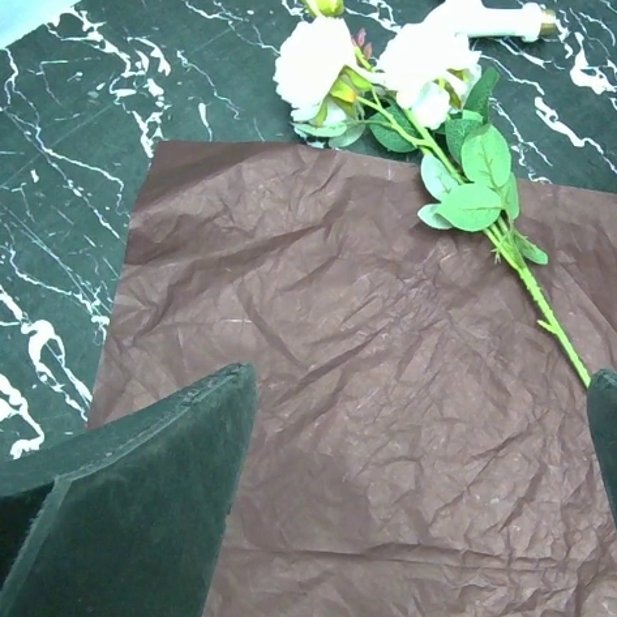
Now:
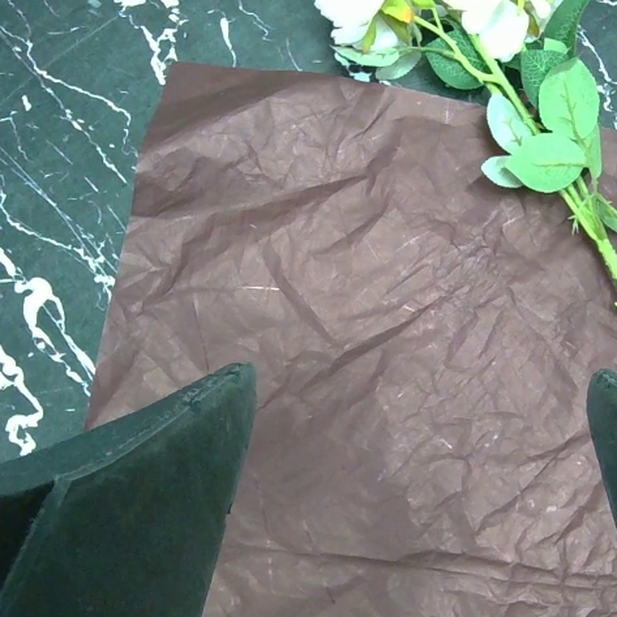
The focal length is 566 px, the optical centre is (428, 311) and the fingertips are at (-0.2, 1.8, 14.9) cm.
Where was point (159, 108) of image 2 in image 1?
[148, 177]
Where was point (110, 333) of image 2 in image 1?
[105, 363]
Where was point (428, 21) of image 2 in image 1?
[369, 100]
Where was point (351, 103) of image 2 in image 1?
[309, 166]
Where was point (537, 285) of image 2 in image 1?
[471, 310]
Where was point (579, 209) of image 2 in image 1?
[500, 243]
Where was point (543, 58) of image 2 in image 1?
[462, 125]
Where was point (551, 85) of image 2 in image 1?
[470, 146]
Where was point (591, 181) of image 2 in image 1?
[509, 221]
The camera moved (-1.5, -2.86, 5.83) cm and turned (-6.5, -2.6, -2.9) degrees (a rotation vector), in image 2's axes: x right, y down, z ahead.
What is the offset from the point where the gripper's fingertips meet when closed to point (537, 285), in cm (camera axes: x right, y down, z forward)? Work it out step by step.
Same point in image 1: (471, 310)
Lens distortion: small
With the camera's turn undone = (471, 310) rotated by (6.5, 2.6, 2.9) degrees = (499, 248)
Parallax in x = 499 - 537 = -38 px
Pixels from centre = 499 - 428 = 71 px
Depth = (focal length * move right - pixels from centre * move ahead) / parallax = (566 * (-1.5) - 71 * 5.83) / (-38) = (-849 - 413.93) / (-38) = -1262.93 / (-38) = 33.2 cm
Right of the camera = (x - centre x) * depth / focal length = (537 - 428) * 33.2 / 566 = 6.4 cm
Down from the camera = (y - centre y) * depth / focal length = (285 - 311) * 33.2 / 566 = -1.5 cm
From the fingertips = (right, down, depth) - fingertips = (6.4, -1.5, 33.2) - (-0.2, 1.8, 14.9) = (6.6, -3.3, 18.3) cm
Would closing now pinch that exact spot? no
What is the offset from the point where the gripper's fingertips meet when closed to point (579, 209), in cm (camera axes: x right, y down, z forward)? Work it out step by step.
Same point in image 1: (500, 243)
Lens distortion: small
With the camera's turn undone = (500, 243) rotated by (6.5, 2.6, 2.9) degrees = (533, 181)
Parallax in x = 533 - 579 = -46 px
Pixels from centre = 533 - 428 = 105 px
Depth = (focal length * move right - pixels from centre * move ahead) / parallax = (566 * (-1.5) - 105 * 5.83) / (-46) = (-849 - 612.15) / (-46) = -1461.15 / (-46) = 31.8 cm
Right of the camera = (x - centre x) * depth / focal length = (579 - 428) * 31.8 / 566 = 8.5 cm
Down from the camera = (y - centre y) * depth / focal length = (209 - 311) * 31.8 / 566 = -5.7 cm
From the fingertips = (right, down, depth) - fingertips = (8.5, -5.7, 31.8) - (-0.2, 1.8, 14.9) = (8.7, -7.5, 16.9) cm
Would closing now pinch that exact spot? no
